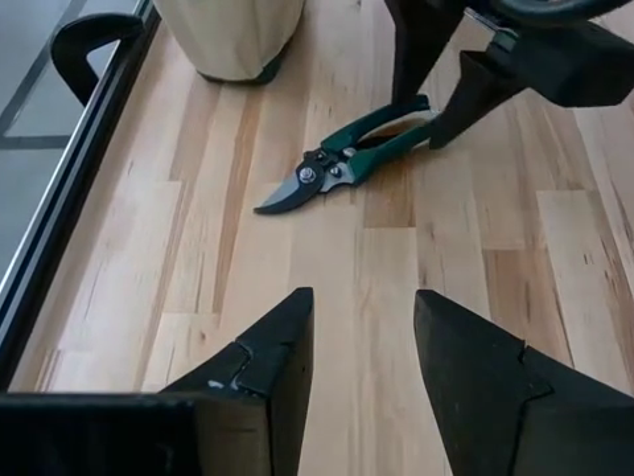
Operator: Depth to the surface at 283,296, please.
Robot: That's 296 mm.
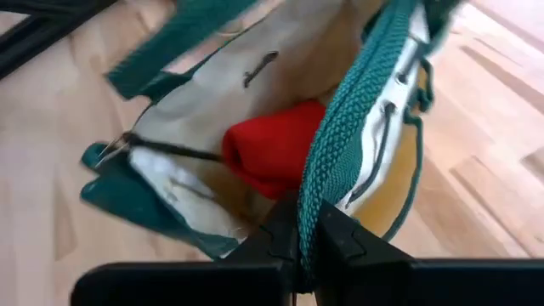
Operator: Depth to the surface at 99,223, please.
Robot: That's 306 mm.
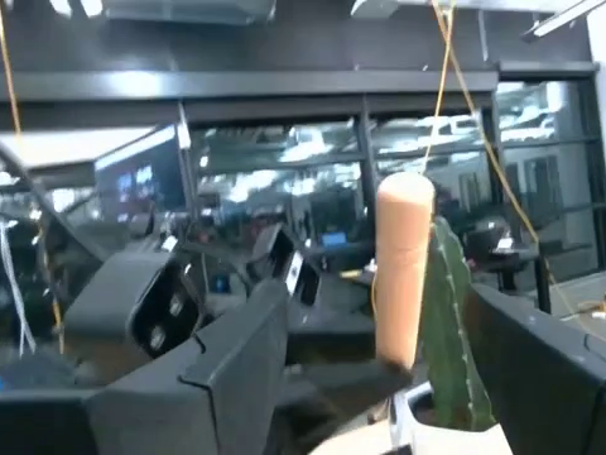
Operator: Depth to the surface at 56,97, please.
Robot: That's 2975 mm.
